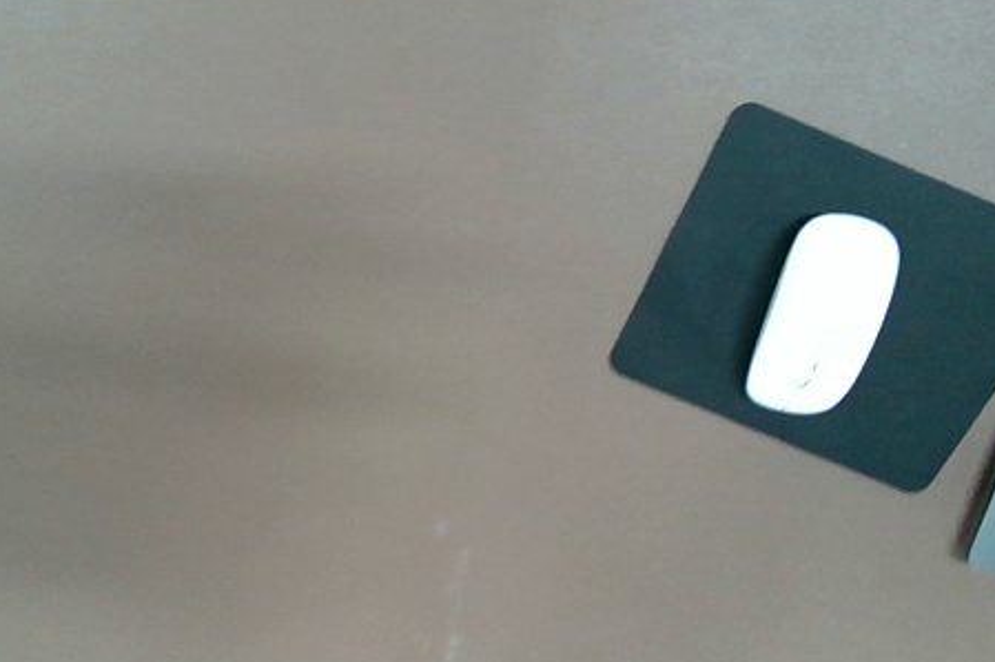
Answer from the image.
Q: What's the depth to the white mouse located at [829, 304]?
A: 17.9 in
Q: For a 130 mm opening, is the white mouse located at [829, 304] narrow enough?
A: yes
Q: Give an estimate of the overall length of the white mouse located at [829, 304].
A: 4.3 in
